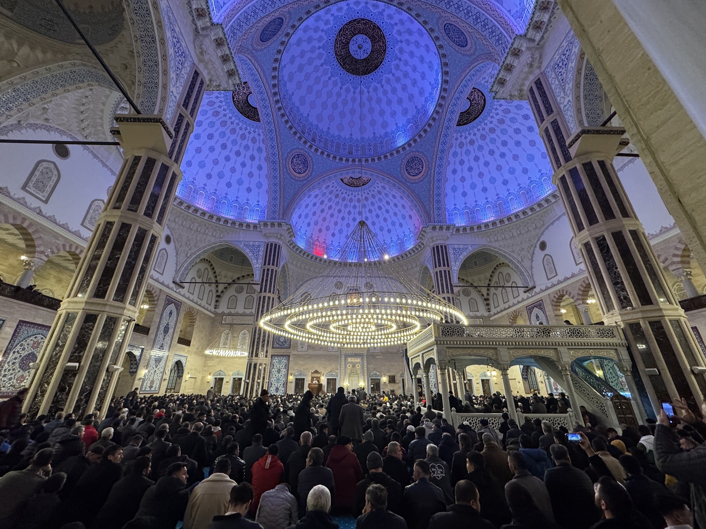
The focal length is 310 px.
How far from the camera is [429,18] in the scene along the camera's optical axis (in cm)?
1318

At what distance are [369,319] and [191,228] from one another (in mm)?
11108

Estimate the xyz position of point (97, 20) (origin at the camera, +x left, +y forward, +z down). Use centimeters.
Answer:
(567, 688, -541)

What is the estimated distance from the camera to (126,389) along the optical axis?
42.1 ft

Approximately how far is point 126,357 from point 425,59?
19.6m

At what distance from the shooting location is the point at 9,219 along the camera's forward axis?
8.16 meters

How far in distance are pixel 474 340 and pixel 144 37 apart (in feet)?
34.1

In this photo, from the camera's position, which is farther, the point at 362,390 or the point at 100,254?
the point at 362,390

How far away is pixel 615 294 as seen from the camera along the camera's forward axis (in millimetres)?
6473

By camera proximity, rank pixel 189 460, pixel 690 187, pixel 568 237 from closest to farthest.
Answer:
pixel 690 187, pixel 189 460, pixel 568 237

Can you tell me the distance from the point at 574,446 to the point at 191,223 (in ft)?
54.2

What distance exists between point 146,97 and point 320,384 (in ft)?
50.3

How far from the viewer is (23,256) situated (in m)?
9.19

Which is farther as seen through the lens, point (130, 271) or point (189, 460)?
point (130, 271)

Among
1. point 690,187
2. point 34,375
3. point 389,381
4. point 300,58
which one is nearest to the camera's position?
point 690,187

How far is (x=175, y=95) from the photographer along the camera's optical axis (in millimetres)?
7516

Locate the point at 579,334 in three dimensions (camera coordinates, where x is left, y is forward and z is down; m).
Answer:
(-5.49, 7.50, 1.70)

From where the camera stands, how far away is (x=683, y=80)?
50.8 inches

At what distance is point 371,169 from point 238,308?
452 inches

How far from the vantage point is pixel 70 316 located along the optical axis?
537cm

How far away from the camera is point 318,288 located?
1992 centimetres

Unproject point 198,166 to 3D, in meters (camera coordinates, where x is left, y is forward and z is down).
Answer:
(7.88, 15.84, -5.00)
